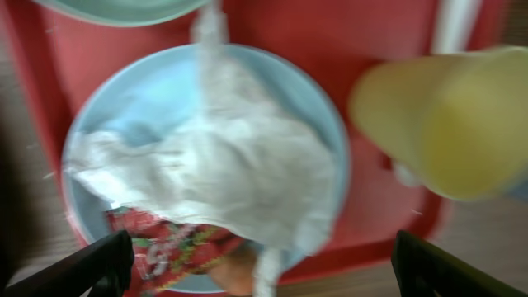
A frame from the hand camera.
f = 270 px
- Tool tip up/down in camera frame to the pale blue plate at pixel (143,102): up
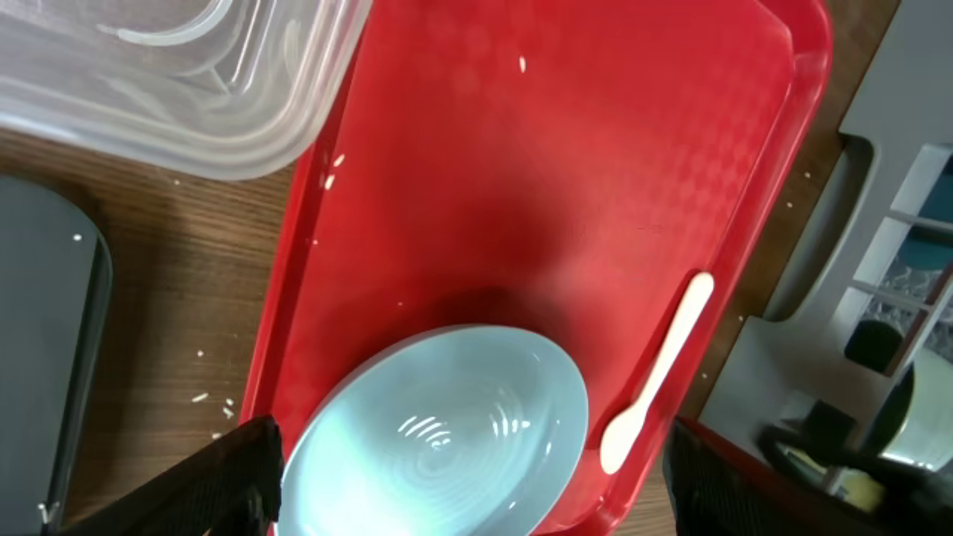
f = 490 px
- Tool tip up/down in camera frame to the pale blue plate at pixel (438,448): down
